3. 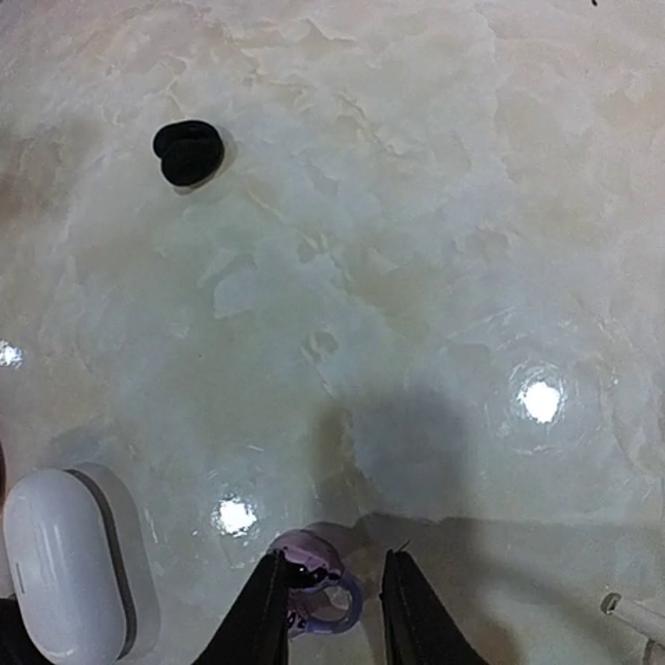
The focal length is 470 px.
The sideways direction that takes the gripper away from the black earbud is right.
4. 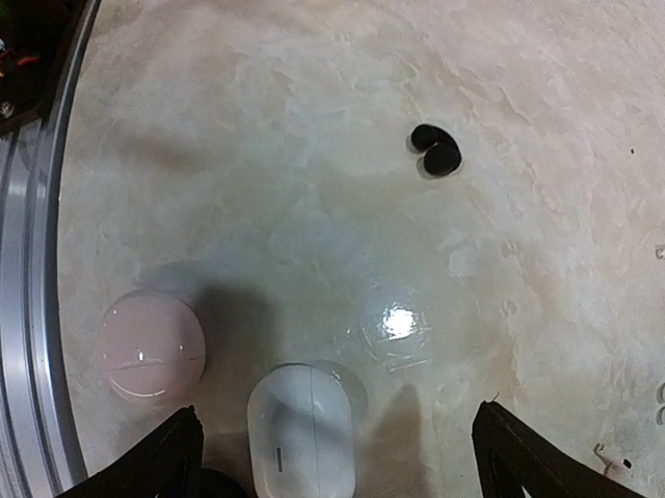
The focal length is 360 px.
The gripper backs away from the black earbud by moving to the left.
